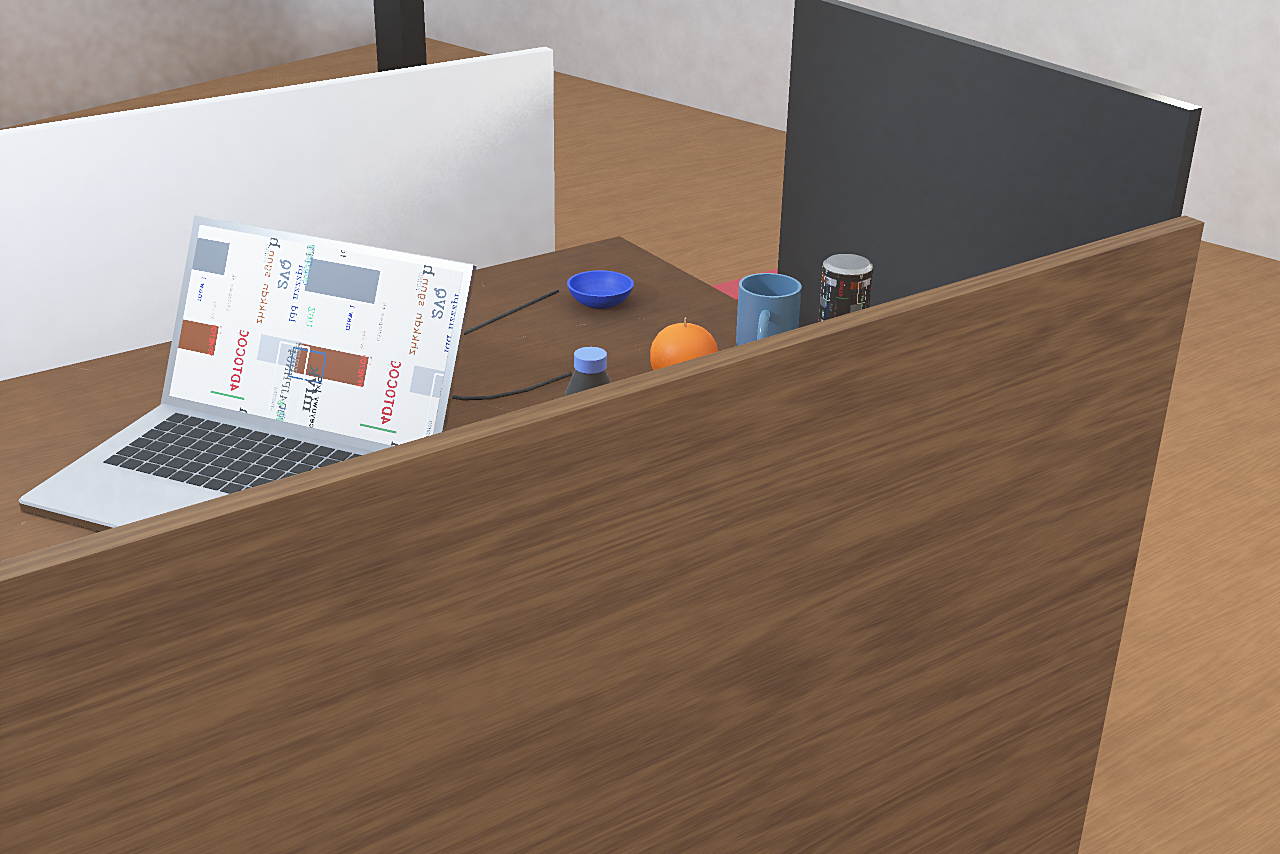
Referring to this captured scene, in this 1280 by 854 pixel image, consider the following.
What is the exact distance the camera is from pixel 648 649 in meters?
1.112

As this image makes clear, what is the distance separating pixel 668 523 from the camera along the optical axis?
1.072 meters

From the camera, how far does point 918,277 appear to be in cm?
201.9

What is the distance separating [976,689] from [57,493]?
2.814ft

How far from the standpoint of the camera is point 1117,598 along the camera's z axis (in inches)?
57.94

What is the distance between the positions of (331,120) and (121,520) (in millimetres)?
740

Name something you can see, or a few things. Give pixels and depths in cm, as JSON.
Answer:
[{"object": "laptop", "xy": [277, 372], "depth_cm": 153.3}]

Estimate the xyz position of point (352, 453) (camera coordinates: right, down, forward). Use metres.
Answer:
(-0.278, 0.026, 1.492)

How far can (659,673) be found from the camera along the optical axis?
1130 millimetres

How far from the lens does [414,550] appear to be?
95.0cm

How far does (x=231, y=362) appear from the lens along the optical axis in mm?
1550

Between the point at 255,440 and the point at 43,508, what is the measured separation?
209 millimetres

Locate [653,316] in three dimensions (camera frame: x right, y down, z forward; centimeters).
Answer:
(1.6, -13.1, 182.1)

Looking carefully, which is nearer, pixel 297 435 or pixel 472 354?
pixel 297 435

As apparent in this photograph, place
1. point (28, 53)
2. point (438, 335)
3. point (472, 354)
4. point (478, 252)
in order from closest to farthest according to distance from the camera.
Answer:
point (438, 335) < point (472, 354) < point (478, 252) < point (28, 53)

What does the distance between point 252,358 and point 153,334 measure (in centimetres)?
43.8

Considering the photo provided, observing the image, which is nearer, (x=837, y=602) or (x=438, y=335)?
(x=837, y=602)

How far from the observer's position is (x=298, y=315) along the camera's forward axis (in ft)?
5.007
